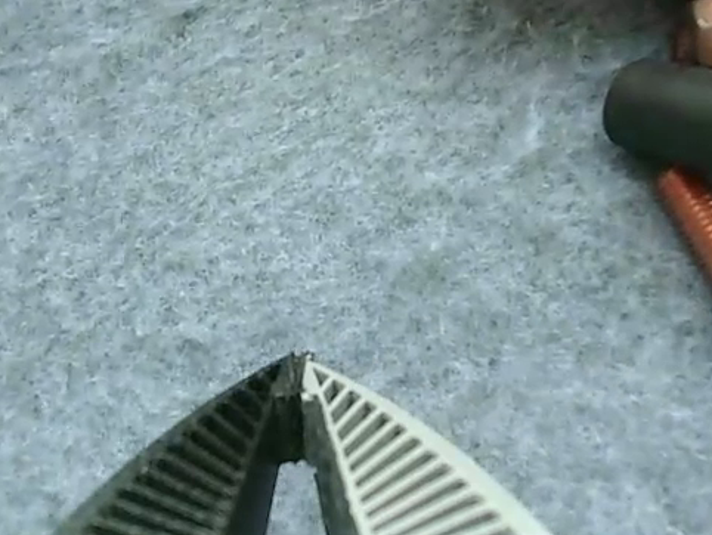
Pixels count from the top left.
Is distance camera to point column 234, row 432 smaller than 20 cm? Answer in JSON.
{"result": true}

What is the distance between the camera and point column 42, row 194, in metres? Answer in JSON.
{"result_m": 0.172}

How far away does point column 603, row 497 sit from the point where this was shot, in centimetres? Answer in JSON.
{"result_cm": 13.1}

